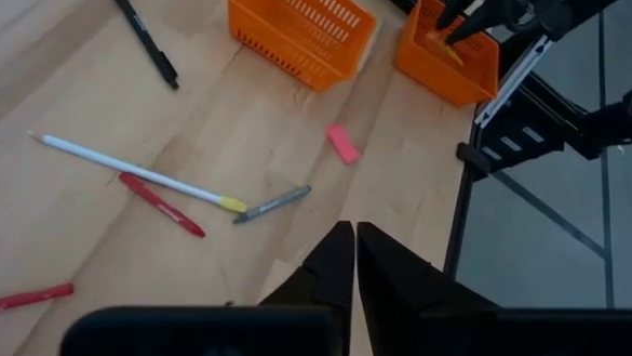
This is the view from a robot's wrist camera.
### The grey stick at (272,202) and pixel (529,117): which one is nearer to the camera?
grey stick at (272,202)

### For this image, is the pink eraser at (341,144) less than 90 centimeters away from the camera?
yes

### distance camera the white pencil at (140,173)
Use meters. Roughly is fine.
0.31

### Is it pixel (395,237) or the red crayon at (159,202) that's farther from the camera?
pixel (395,237)

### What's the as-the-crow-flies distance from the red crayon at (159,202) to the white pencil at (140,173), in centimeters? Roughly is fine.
3

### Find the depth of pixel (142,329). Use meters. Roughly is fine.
0.03

